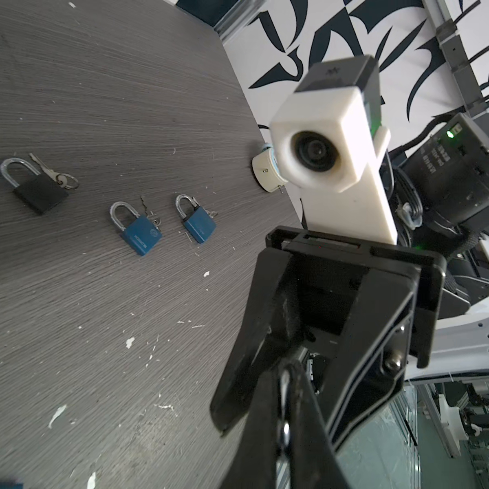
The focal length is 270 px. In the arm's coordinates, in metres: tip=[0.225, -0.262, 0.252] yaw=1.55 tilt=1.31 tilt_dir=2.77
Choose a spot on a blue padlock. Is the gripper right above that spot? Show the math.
Blue padlock: pixel (142, 235)
Going straight down, the gripper lands at: (214, 402)
Gap right in the picture ≈ 0.020 m (measured parallel to the ground, though from here the point appears left of the landing spot)
Gap up in the picture ≈ 0.183 m
Picture right, in the arm's axes = (cos(yaw), sin(yaw)) = (cos(1.55), sin(1.55)) = (0.021, 1.000)
Picture up, in the arm's axes = (-sin(yaw), cos(yaw)) = (-1.000, 0.021)
Move = gap right × picture right + gap up × picture up = 0.020 × (0.021, 1.000) + 0.183 × (-1.000, 0.021) = (-0.183, 0.024) m
Target = tip + move = (0.225, -0.262) + (-0.183, 0.024) = (0.042, -0.238) m
Distance to move = √((-0.183)² + 0.024²) = 0.185 m
Lined up (within 0.02 m)? 0.185 ≥ 0.02, so no
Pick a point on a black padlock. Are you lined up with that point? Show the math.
Black padlock: pixel (41, 192)
Going straight down, the gripper lands at: (214, 402)
Gap right in the picture ≈ -0.078 m
Gap up in the picture ≈ 0.173 m
Picture right, in the arm's axes = (cos(yaw), sin(yaw)) = (cos(1.55), sin(1.55)) = (0.021, 1.000)
Picture up, in the arm's axes = (-sin(yaw), cos(yaw)) = (-1.000, 0.021)
Move = gap right × picture right + gap up × picture up = -0.078 × (0.021, 1.000) + 0.173 × (-1.000, 0.021) = (-0.175, -0.074) m
Target = tip + move = (0.225, -0.262) + (-0.175, -0.074) = (0.050, -0.336) m
Distance to move = √((-0.175)² + (-0.074)²) = 0.190 m
Lined up (within 0.02 m)? 0.190 ≥ 0.02, so no
